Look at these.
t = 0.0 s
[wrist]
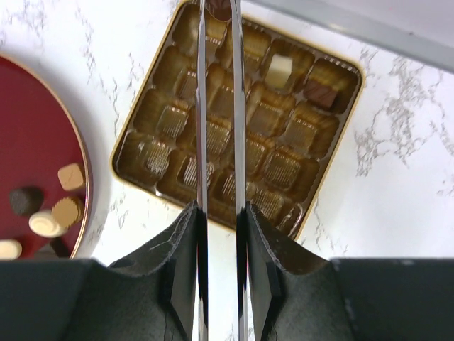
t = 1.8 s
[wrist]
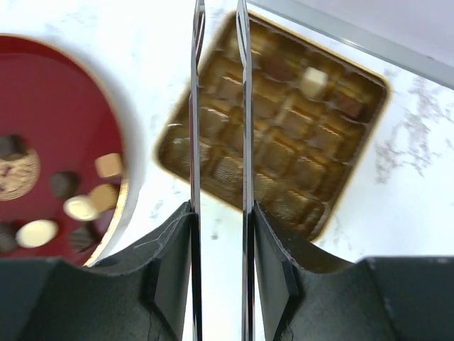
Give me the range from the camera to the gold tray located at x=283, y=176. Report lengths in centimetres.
31.0 cm or so.
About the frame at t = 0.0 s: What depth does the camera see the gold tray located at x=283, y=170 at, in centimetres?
29.1 cm, roughly.
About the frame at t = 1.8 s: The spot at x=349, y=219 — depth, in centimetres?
Maybe 31.5 cm.
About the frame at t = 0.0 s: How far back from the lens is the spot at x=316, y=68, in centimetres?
26.0 cm from the camera.
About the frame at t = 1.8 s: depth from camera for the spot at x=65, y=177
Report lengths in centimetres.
30.4 cm or so.
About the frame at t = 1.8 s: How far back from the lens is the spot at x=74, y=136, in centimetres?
About 32.3 cm.
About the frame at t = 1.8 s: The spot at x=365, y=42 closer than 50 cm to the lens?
yep
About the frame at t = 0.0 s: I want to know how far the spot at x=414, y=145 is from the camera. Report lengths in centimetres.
It's 29.6 cm away.
